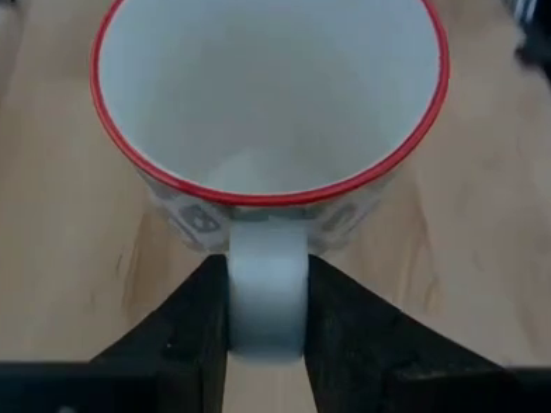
straight-line distance the surface at (61, 328) to the surface at (156, 30) (millimeters) = 176
the surface at (156, 30) range from camera (millimeters) = 119
the surface at (11, 403) range from camera (millimeters) = 33
